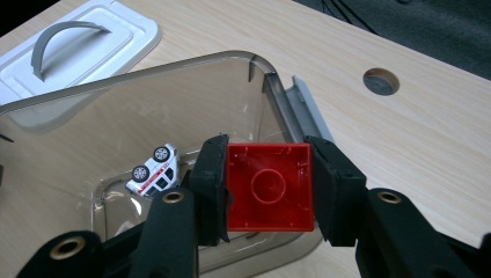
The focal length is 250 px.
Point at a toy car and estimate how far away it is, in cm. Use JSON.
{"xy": [155, 175], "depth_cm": 25.3}
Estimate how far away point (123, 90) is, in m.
0.22
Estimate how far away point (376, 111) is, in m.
0.33
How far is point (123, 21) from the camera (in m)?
0.42
